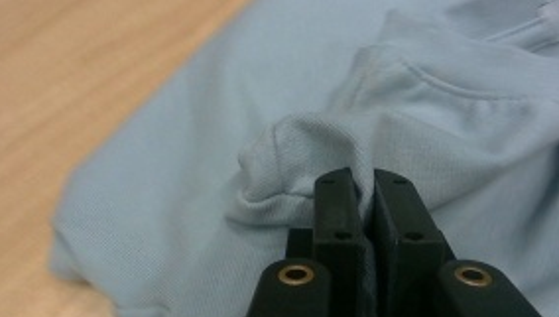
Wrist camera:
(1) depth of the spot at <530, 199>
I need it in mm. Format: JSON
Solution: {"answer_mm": 127}
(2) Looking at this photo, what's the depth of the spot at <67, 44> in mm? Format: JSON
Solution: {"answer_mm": 225}
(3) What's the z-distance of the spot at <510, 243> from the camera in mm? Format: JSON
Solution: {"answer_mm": 118}
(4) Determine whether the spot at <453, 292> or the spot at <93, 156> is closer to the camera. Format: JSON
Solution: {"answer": "spot at <453, 292>"}
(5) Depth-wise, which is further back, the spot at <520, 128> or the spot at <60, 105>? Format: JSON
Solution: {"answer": "spot at <60, 105>"}
